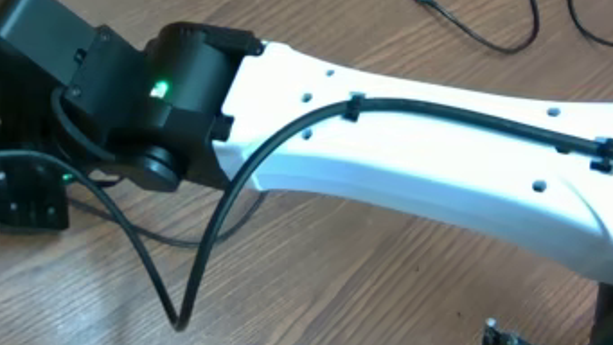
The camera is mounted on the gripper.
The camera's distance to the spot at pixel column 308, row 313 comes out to 53.1 cm.
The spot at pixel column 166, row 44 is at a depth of 29.7 cm.
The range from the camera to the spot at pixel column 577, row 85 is 74.4 cm.
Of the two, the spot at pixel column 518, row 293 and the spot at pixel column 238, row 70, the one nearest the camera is the spot at pixel column 238, row 70.
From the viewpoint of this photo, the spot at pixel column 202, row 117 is 27.4 cm away.
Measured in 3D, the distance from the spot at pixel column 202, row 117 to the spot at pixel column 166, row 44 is 5.3 cm.
